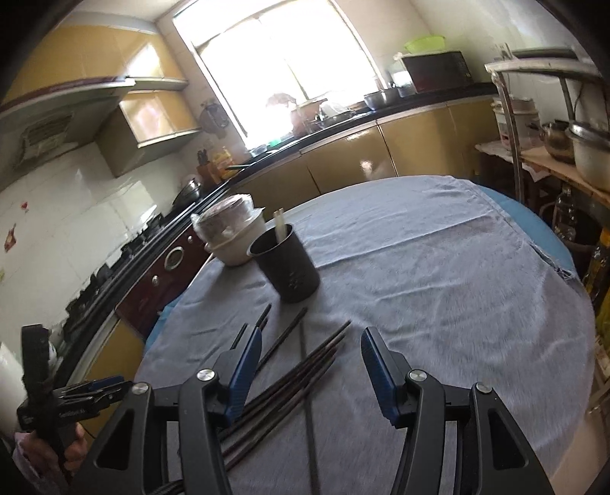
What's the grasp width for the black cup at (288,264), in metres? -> approximately 0.07 m
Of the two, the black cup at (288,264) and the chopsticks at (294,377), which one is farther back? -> the black cup
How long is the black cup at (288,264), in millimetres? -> approximately 126 mm
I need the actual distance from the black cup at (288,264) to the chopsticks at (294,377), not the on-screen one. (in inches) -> approximately 6 in
